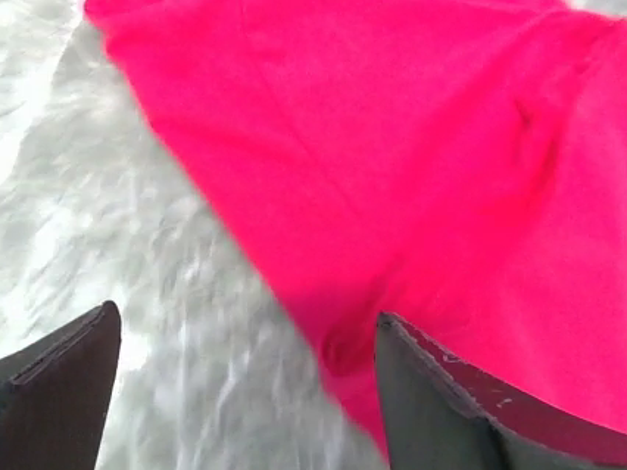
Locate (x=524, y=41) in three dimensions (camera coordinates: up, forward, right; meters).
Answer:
(0.101, 0.314, 0.110)

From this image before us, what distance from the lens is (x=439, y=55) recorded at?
304 millimetres

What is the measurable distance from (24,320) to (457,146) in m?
0.221

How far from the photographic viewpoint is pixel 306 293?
269 millimetres

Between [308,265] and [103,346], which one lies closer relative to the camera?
[103,346]

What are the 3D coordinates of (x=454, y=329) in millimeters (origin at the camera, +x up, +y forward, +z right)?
(-44, 273, 65)

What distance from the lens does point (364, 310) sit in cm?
27.0

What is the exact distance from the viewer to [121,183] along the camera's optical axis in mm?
266

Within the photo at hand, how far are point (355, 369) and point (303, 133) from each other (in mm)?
114

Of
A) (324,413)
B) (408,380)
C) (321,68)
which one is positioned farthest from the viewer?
(321,68)

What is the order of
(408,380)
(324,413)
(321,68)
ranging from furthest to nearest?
(321,68) → (324,413) → (408,380)

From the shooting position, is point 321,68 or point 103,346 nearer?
point 103,346

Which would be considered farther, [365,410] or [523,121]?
[523,121]

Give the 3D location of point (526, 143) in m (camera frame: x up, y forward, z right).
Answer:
(0.046, 0.301, 0.107)

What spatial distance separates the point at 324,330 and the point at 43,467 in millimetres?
179

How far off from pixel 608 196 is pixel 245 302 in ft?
0.641

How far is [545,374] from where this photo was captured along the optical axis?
0.920ft

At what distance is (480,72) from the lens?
306 mm

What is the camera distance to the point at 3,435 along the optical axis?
8.2 cm

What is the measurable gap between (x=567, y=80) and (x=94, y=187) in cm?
24.8

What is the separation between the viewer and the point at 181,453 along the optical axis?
24.7 centimetres

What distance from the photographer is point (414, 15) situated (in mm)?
305

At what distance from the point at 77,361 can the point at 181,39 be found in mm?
205
